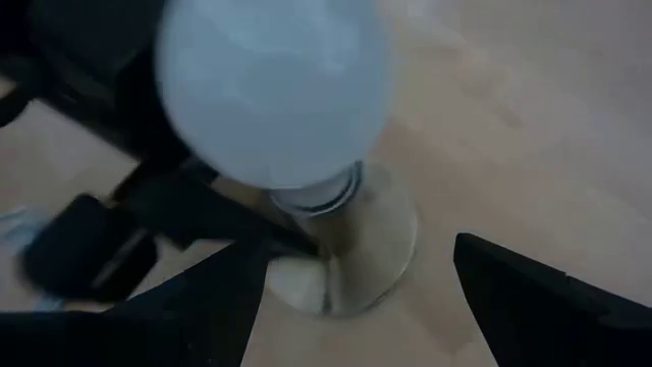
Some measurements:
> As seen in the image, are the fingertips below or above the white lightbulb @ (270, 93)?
Below.
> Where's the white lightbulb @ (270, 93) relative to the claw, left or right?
Left.
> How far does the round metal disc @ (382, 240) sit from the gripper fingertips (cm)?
About 10.4 cm.
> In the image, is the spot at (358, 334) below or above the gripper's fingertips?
Below.
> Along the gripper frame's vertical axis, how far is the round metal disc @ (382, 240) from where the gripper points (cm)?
Down 5.0 cm.
